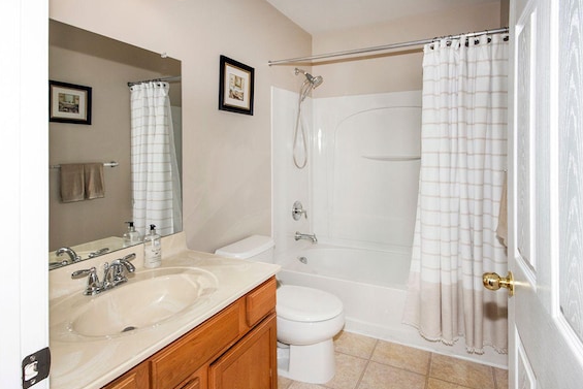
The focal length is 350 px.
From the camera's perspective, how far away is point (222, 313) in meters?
1.31

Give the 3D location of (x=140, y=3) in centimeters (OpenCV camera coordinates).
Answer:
(-71, -90, 170)

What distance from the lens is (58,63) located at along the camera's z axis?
4.49 ft

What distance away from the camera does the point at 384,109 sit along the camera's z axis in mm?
3229

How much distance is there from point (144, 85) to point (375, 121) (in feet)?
7.06

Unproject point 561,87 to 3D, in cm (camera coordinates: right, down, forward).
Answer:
(47, -19, 62)

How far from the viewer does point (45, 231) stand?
23.1 inches

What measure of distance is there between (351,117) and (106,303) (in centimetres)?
266

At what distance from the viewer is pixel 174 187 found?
1.91m

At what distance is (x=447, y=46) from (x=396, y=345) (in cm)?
203

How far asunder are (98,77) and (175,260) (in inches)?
35.3

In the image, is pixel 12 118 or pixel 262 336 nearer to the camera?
pixel 12 118

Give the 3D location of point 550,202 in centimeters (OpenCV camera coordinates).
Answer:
(50, 2, 68)

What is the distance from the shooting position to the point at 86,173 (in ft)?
4.85

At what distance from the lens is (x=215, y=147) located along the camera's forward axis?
2196 millimetres

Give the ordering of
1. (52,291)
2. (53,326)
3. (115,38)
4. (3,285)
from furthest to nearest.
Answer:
(115,38)
(52,291)
(53,326)
(3,285)

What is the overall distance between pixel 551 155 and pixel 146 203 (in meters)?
1.62

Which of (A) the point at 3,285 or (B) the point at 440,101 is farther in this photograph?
(B) the point at 440,101

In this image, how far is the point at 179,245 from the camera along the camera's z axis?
75.2 inches

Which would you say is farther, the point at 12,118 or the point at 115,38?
the point at 115,38

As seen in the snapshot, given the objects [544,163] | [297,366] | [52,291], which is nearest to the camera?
[544,163]

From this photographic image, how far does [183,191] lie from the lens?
1.97 m

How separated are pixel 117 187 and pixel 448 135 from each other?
1.94m
